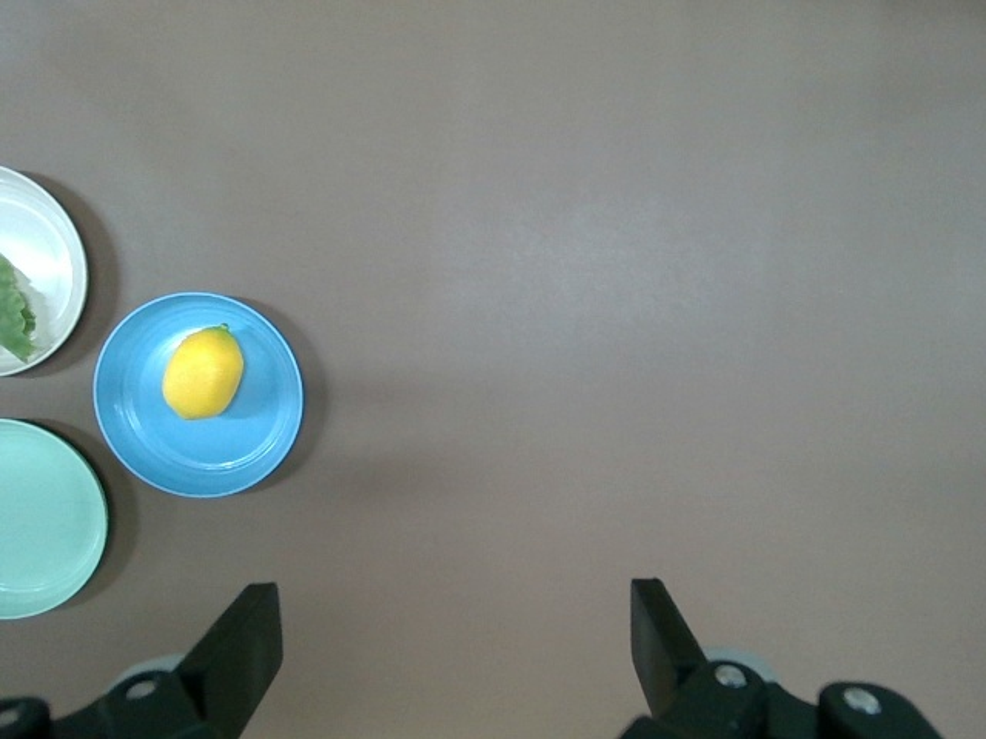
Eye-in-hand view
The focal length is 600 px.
[INFO] tool tip to the lemon near (204, 370) along axis: 0.371 metres
[INFO] the lemon near (204, 370) L/R: left
